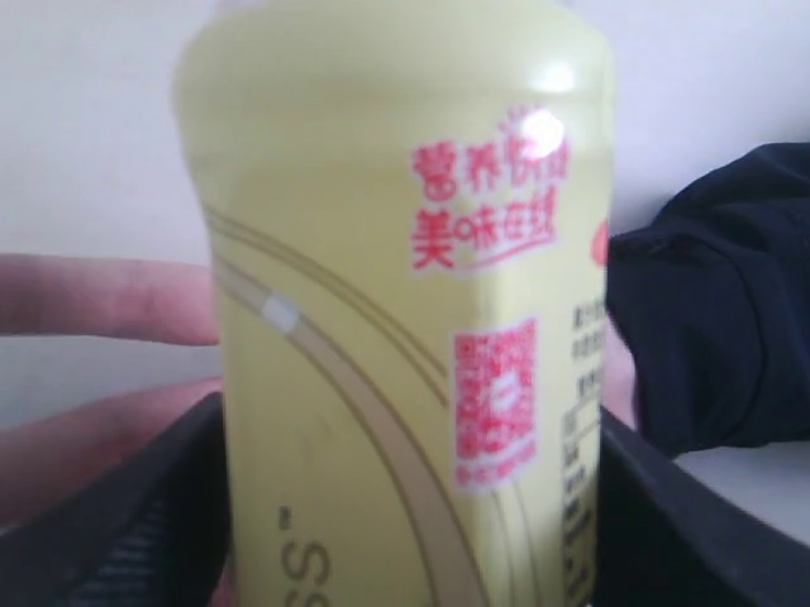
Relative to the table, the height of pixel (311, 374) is 6.8in.
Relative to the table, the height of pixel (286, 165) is 7.1in.
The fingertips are 5.1in off the table.
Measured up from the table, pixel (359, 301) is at 7.1in.
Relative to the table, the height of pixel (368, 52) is 7.5in.
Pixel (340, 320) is 7.0in above the table.
